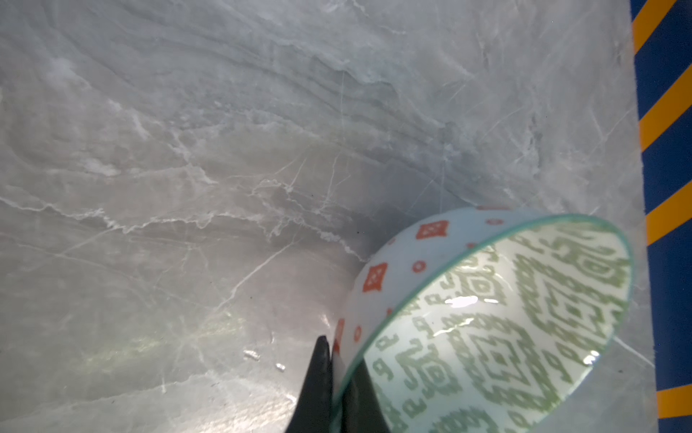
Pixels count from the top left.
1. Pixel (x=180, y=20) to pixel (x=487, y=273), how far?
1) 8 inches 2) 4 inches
1
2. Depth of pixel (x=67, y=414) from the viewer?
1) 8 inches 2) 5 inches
2
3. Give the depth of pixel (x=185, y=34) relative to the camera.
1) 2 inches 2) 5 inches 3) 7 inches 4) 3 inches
2
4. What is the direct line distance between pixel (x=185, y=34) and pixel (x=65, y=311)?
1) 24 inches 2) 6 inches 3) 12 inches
2
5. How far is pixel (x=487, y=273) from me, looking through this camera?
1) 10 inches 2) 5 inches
2
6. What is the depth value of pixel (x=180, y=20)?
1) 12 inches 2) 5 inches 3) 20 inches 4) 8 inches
2
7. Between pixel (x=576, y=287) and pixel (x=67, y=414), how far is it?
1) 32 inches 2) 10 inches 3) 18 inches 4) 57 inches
2
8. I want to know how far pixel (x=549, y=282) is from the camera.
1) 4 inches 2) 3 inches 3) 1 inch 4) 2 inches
1
